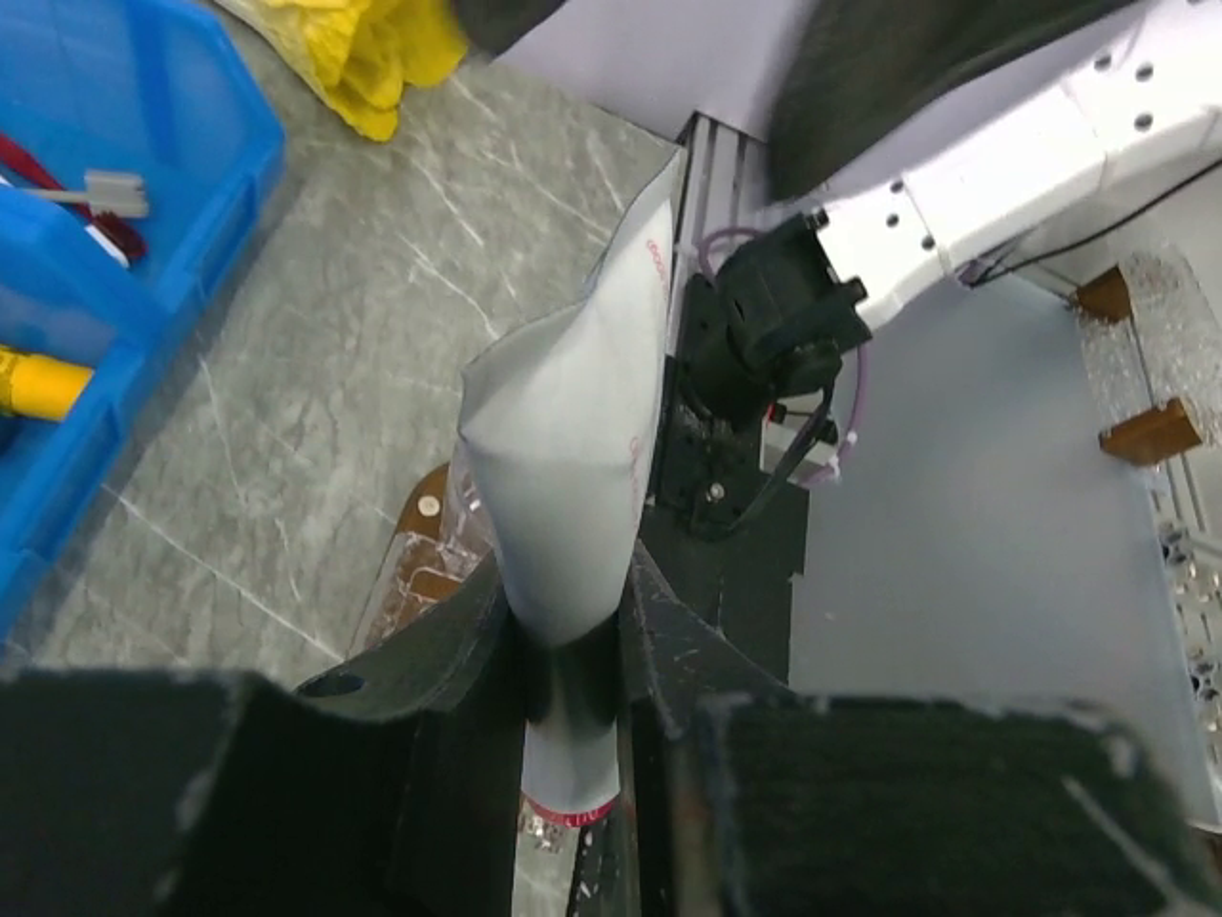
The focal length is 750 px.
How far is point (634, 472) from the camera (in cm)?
9.0
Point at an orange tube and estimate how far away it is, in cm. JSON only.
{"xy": [41, 386], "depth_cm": 34.5}
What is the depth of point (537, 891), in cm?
36.6
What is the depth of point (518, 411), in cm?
7.8
